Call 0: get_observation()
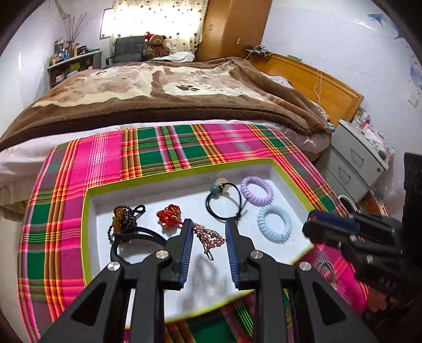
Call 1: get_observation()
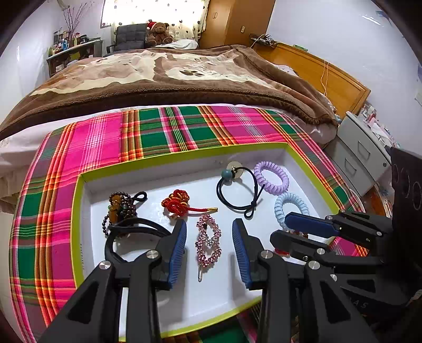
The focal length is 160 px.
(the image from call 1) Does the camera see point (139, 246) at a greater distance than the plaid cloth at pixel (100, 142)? No.
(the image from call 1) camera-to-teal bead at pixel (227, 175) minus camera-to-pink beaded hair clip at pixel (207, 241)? Along the optical axis, the teal bead at pixel (227, 175) is offset behind the pink beaded hair clip at pixel (207, 241) by 45 mm.
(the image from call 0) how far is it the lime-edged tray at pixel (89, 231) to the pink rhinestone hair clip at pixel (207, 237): The actual distance between the lime-edged tray at pixel (89, 231) and the pink rhinestone hair clip at pixel (207, 237) is close to 126 mm.
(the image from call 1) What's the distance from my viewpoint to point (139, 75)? The picture puts point (139, 75) at a depth of 541 mm.
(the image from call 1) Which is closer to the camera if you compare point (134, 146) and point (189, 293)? Between point (134, 146) and point (189, 293), the one that comes first in depth is point (189, 293).
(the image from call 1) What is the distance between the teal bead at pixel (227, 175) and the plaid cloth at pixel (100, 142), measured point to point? Going straight from the teal bead at pixel (227, 175) to the plaid cloth at pixel (100, 142) covers 190 mm.
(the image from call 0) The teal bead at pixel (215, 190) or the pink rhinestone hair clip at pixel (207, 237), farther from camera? For the teal bead at pixel (215, 190) versus the pink rhinestone hair clip at pixel (207, 237), the deeper object is the teal bead.
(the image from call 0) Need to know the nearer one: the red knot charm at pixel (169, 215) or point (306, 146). Between the red knot charm at pixel (169, 215) and point (306, 146), the lens is nearest to the red knot charm at pixel (169, 215).
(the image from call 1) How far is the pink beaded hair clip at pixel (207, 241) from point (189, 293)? The actual distance between the pink beaded hair clip at pixel (207, 241) and point (189, 293) is close to 52 mm.
